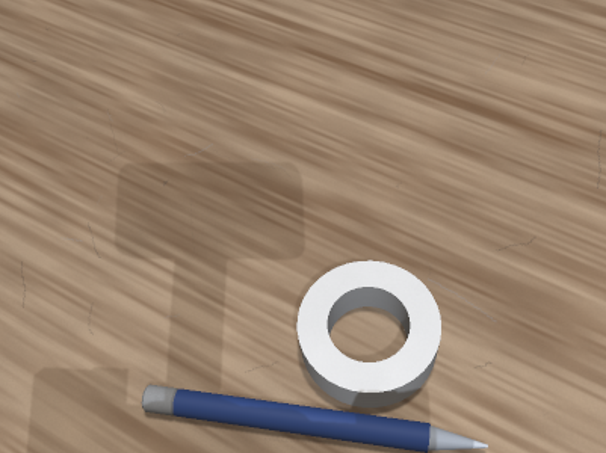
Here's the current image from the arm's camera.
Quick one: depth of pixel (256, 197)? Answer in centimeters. 33.8 cm.
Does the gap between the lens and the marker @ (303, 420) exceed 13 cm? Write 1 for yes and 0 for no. 1
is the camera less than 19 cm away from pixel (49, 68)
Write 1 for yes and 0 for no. 0
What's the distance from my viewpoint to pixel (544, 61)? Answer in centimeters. 36.6 cm.
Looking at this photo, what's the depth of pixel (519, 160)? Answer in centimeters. 33.7 cm.
